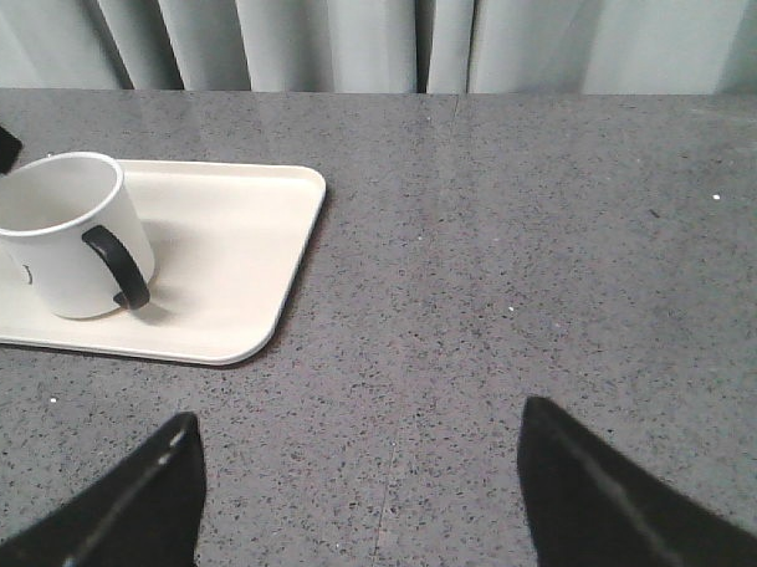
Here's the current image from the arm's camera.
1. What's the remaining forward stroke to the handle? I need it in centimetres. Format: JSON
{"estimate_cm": 27.6}
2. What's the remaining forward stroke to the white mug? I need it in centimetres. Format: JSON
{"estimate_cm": 34.9}
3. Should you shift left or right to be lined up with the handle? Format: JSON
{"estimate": "left"}
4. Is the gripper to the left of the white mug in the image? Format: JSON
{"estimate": false}
